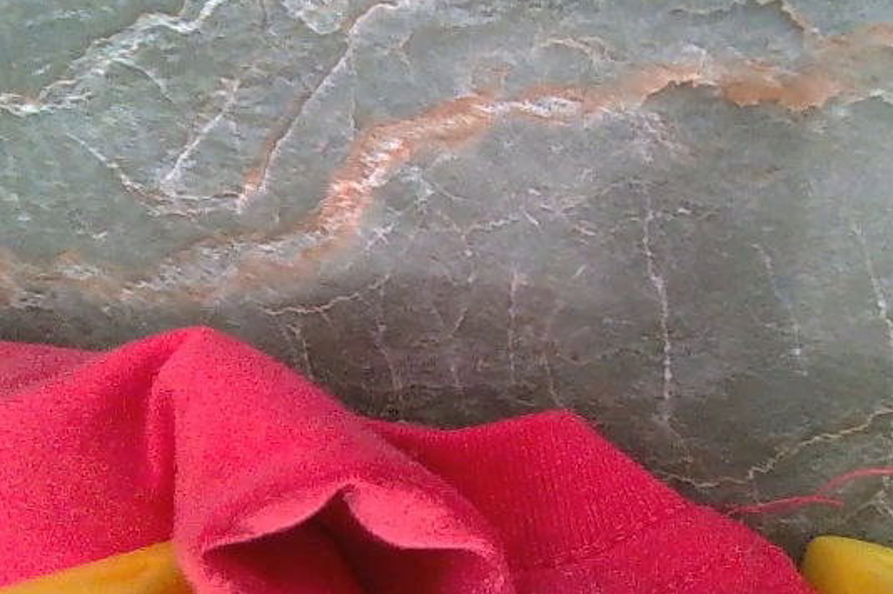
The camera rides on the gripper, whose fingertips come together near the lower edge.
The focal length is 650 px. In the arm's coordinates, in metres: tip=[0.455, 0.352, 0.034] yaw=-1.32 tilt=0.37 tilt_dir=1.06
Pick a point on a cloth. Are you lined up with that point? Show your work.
Cloth: at (498, 574)
Spot straight below the gripper: (516, 568)
Error right in the image ≈ 0.003 m
Error up in the image ≈ 0.012 m
Image right, in the arm's axes = (cos(yaw), sin(yaw)) = (cos(-1.32), sin(-1.32)) = (0.248, -0.969)
Image up, in the arm's axes = (-sin(yaw), cos(yaw)) = (0.969, 0.248)
Move = error right × image right + error up × image up = 0.003 × (0.248, -0.969) + 0.012 × (0.969, 0.248) = (0.012, 0.000) m
Goal = tip + move = (0.455, 0.352) + (0.012, 0.000) = (0.467, 0.352) m
Length of the move = √(0.012² + 0.000²) = 0.012 m
Lined up (within 0.02 m)? 0.012 < 0.02, so yes
